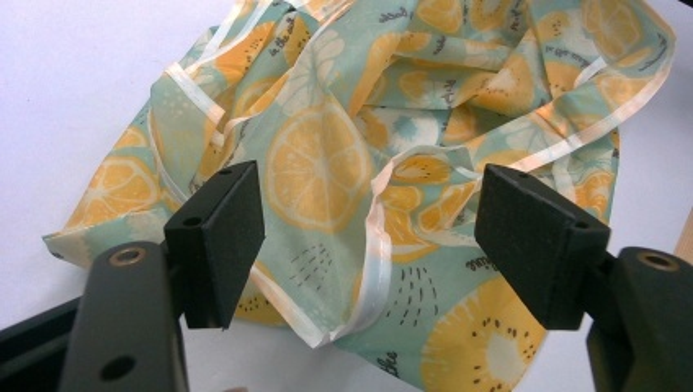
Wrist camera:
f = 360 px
Estimate the true distance between the surface at (440,86) and the bag seen at (392,139). Report lengths in millimetres. 50 mm
distance from camera to the surface at (115,48) in millimetres? 232 mm
How far off is the bag seen at (392,139) from whoever took this picture in millimetres? 215 mm
If you measured from the camera, how much farther would the surface at (265,53) be than the surface at (489,348) in millimetres? 70 mm
How far is the surface at (23,64) from me, looking through this camera in millimetres? 213 mm
please estimate depth for the surface at (440,86)
Report lengths in millimetres. 226 mm
Looking at this photo, what's the depth of the surface at (621,39) in millimetres? 220 mm
